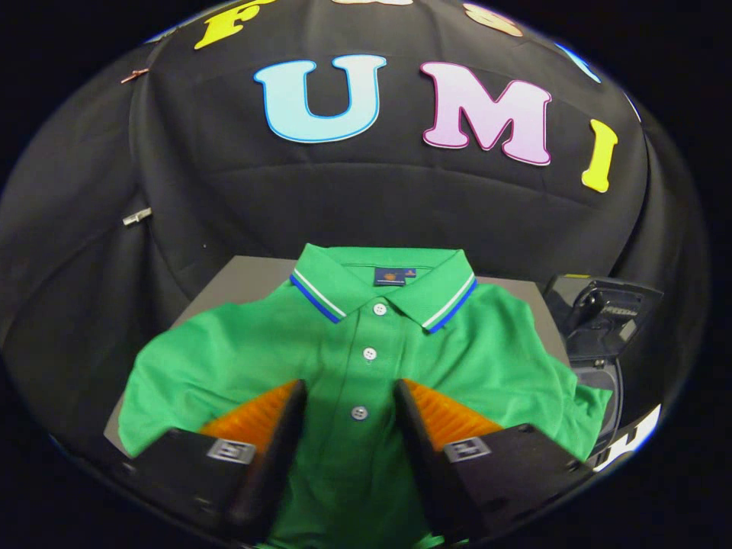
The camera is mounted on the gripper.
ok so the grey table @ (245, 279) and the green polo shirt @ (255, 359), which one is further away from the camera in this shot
The grey table is further.
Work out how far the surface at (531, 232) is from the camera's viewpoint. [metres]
Depth: 0.641 m.
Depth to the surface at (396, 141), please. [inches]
That's 20.2 in.
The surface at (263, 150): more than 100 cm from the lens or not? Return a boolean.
False
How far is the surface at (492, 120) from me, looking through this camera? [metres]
The depth is 0.437 m.
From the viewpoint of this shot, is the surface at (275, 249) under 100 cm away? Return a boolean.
True
